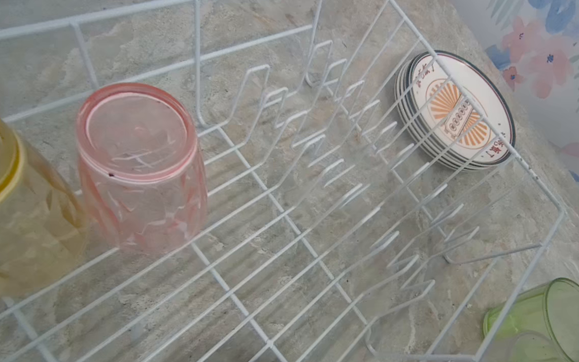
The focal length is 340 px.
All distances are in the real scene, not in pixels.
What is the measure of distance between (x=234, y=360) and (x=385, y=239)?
0.197m

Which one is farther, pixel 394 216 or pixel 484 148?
pixel 484 148

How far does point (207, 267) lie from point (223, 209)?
0.213 ft

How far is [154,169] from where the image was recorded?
0.216 metres

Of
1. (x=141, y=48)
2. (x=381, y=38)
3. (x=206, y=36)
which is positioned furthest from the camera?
(x=381, y=38)

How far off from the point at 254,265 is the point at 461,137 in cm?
31.1

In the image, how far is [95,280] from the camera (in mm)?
281

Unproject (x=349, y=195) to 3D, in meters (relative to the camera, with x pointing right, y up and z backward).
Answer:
(0.069, -0.016, -0.377)

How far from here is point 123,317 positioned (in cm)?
27.3

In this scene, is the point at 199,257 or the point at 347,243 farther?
the point at 347,243

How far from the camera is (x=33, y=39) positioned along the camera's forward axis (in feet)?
1.201

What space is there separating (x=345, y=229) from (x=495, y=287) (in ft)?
0.699

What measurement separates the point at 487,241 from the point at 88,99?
43.8cm

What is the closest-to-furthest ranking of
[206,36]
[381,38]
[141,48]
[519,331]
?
[519,331], [141,48], [206,36], [381,38]

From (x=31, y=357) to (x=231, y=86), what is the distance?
28.5 cm

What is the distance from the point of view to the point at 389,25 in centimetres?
55.7

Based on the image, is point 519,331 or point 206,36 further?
point 206,36

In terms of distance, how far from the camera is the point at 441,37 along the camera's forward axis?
0.593 metres

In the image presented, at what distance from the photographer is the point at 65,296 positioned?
272 millimetres

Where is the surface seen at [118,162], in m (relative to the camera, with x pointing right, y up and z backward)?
(-0.093, 0.007, -0.212)

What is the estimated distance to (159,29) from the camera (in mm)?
415

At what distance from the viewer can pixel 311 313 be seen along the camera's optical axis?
31.1 cm

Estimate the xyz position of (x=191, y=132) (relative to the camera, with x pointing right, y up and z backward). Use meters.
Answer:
(-0.059, 0.026, -0.232)
